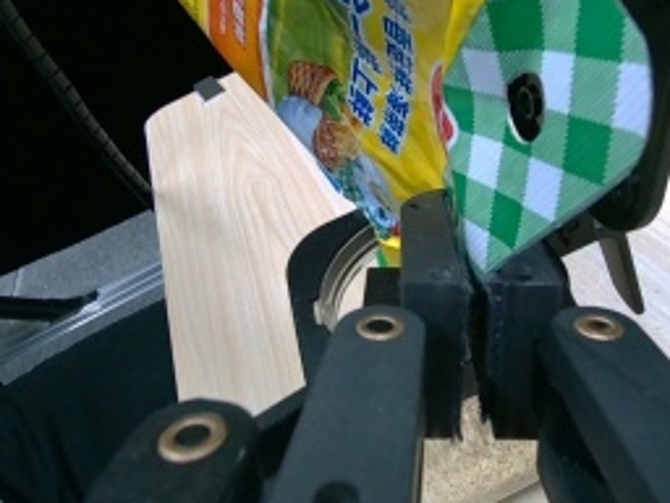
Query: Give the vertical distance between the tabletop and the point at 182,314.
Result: 0.000 m.
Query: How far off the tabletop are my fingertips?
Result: 0.121 m.
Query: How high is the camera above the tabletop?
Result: 0.198 m.
